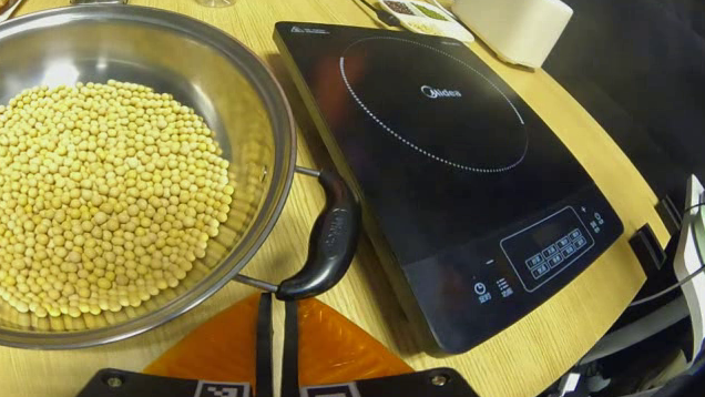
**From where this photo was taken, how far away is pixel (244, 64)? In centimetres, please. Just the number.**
21

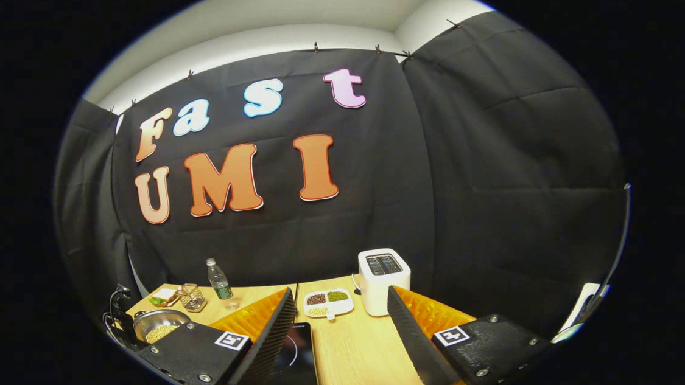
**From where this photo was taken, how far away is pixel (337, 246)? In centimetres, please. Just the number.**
84

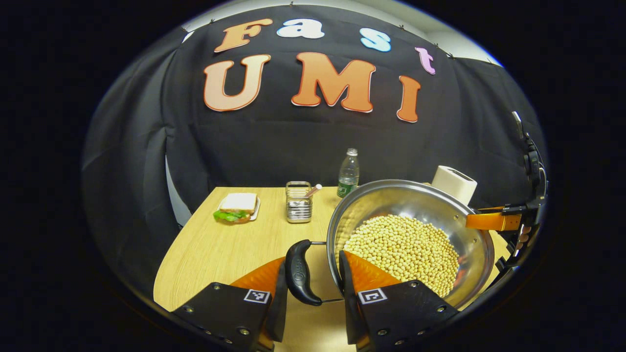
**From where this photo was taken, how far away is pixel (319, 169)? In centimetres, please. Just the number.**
75

